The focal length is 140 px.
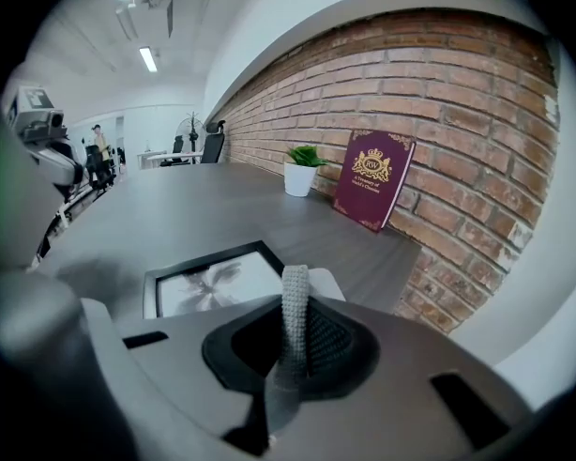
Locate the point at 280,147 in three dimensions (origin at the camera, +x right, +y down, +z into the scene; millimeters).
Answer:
(-41, -439, 684)

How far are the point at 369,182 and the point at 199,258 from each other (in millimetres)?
356

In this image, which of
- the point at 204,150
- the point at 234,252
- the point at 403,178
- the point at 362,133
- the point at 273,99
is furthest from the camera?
the point at 204,150

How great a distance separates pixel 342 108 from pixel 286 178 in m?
0.313

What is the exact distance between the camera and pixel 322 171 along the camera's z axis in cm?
50.3

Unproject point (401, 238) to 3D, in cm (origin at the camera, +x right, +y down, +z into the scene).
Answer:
(28.0, 2.3, 29.2)

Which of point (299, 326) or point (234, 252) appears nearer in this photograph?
point (299, 326)

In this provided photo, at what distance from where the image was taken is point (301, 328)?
0.291 ft

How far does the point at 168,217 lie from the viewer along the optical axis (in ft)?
0.811

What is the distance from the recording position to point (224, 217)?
0.276 metres

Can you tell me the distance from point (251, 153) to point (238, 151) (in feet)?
1.213

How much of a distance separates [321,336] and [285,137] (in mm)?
777

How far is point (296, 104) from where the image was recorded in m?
0.519

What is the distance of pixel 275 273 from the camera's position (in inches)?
6.36

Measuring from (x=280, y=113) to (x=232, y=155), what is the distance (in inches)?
41.94

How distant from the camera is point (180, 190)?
38.8 cm

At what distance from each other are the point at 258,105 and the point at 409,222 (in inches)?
44.88

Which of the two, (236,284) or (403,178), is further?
(403,178)

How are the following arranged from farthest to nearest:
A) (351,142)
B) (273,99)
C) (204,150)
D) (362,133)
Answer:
(204,150) > (273,99) > (351,142) > (362,133)

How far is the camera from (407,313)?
32.0 centimetres

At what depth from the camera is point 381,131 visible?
0.231m

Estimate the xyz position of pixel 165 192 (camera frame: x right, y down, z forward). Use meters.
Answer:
(-0.383, -0.114, 0.357)

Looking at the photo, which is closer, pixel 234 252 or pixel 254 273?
pixel 254 273
